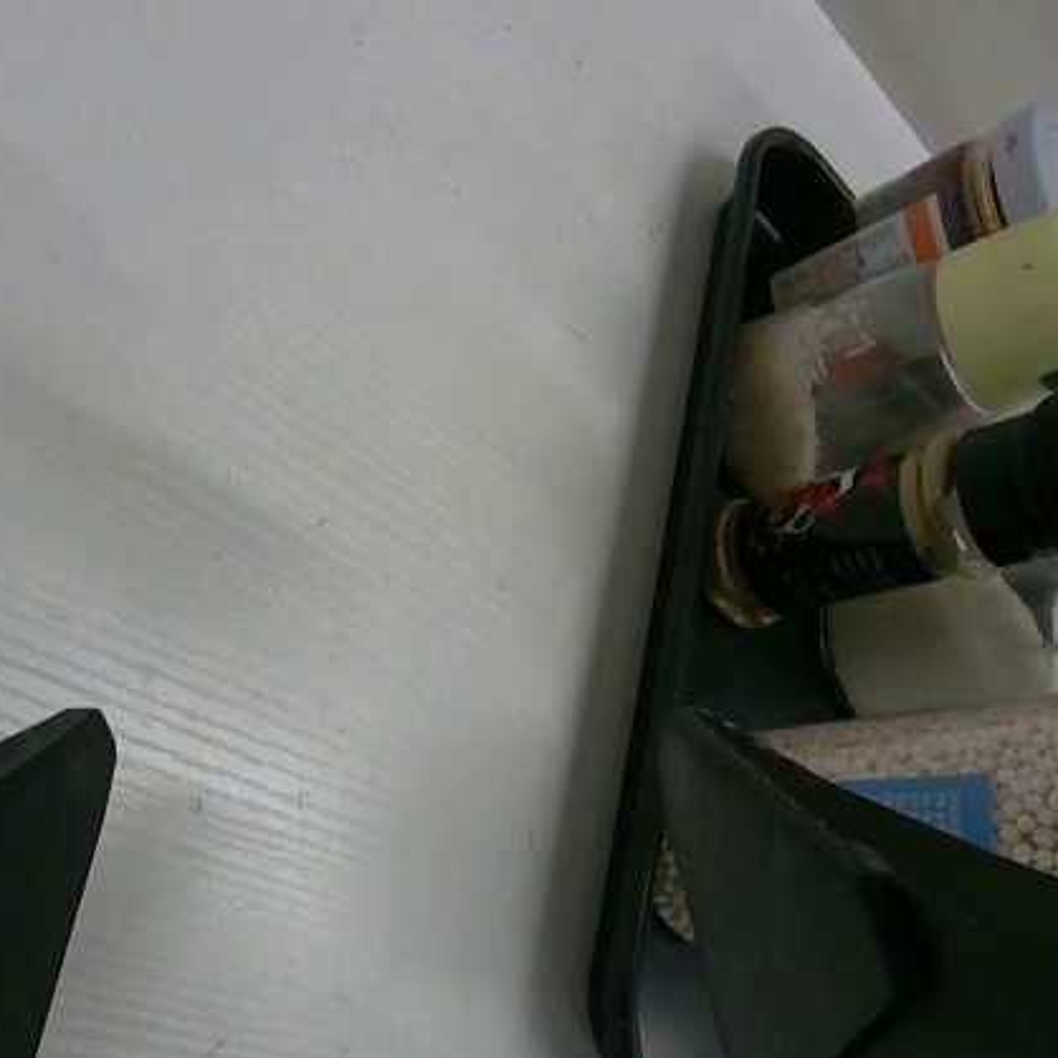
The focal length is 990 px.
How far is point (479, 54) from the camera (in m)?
0.29
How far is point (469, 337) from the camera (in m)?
0.26
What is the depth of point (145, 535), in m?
0.20
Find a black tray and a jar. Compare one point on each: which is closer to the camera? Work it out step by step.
Black tray: at (765, 677), depth ≈ 31.8 cm
Jar: at (1023, 487), depth ≈ 23.3 cm
Comparison: 23.3 < 31.8
Closer: jar
